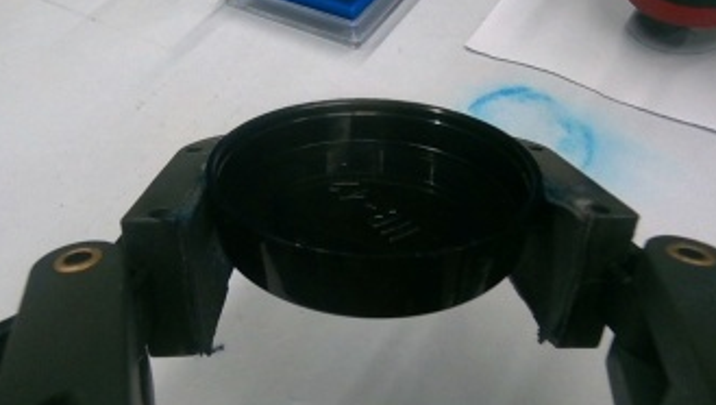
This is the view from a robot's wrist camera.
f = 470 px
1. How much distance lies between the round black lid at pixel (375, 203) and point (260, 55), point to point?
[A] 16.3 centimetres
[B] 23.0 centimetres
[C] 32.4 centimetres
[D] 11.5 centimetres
A
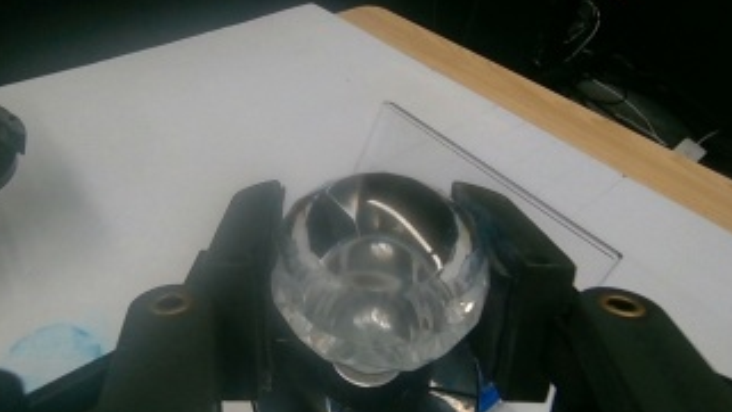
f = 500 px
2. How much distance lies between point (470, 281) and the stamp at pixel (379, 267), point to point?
1.5 centimetres
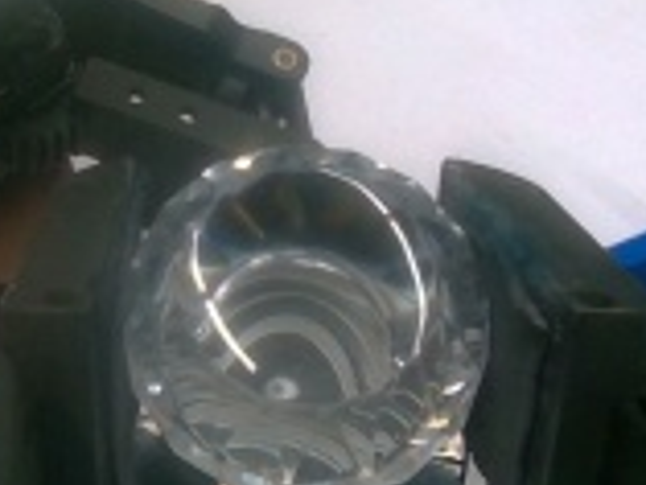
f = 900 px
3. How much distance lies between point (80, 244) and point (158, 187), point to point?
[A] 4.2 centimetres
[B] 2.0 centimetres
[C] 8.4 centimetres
C
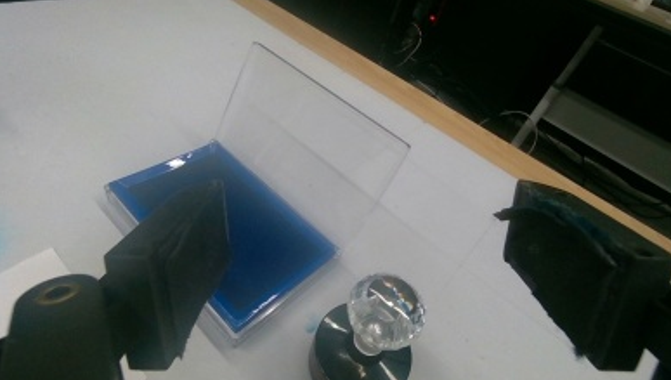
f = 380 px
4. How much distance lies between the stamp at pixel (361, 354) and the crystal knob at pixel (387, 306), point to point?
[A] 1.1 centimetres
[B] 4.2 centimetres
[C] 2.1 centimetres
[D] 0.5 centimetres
B
